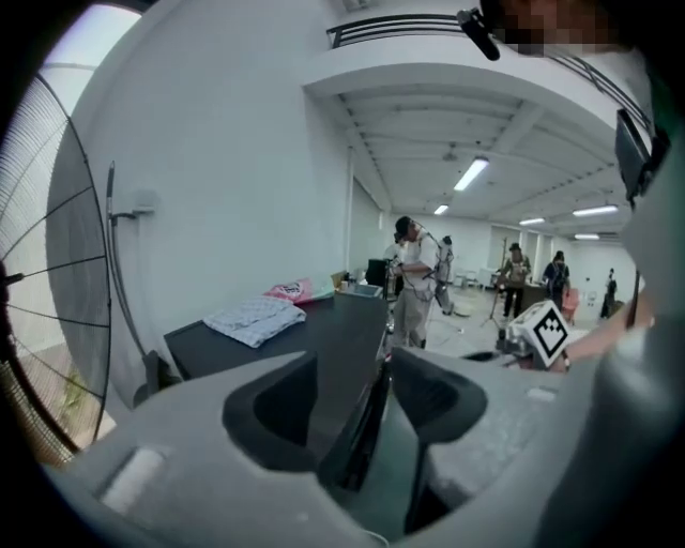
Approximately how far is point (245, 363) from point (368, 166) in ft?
10.10

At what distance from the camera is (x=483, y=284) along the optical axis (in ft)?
14.78

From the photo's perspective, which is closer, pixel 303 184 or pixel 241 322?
pixel 241 322

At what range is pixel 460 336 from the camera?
2.17 m

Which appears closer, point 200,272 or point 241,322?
point 241,322

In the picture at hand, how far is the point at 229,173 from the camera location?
23.65 inches

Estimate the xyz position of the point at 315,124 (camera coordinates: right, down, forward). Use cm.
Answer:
(-30.1, -127.3, 111.6)

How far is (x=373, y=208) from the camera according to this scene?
13.352ft

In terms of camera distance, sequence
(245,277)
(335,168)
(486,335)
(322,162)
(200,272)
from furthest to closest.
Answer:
(486,335) > (335,168) > (322,162) > (245,277) > (200,272)

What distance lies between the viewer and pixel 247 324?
35.9 cm

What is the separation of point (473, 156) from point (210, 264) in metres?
3.26

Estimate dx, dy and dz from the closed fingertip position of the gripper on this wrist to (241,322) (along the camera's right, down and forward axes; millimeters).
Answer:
(-283, 82, 245)

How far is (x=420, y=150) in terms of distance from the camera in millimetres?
2014

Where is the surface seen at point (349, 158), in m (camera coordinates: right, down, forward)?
(-0.001, -1.486, 1.916)

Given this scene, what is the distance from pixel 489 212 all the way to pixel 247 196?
20.383 ft

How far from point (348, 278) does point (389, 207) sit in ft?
12.59

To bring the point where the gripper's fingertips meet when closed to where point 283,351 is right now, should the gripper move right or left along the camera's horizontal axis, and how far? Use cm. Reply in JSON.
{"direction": "left", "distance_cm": 15.1}

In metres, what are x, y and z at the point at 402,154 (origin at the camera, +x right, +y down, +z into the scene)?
(0.869, -1.876, 2.232)

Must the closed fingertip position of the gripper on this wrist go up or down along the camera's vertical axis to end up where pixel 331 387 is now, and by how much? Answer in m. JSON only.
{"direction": "down", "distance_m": 0.143}

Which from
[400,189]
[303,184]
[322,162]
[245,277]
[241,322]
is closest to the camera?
[241,322]

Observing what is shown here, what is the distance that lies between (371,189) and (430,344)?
332.0 cm

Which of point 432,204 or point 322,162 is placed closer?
point 322,162

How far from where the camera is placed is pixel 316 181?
51.66 inches

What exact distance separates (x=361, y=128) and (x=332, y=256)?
1746 millimetres

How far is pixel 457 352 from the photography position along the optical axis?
1810 millimetres

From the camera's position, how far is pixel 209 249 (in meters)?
0.58

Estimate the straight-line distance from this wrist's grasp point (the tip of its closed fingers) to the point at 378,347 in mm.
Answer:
273
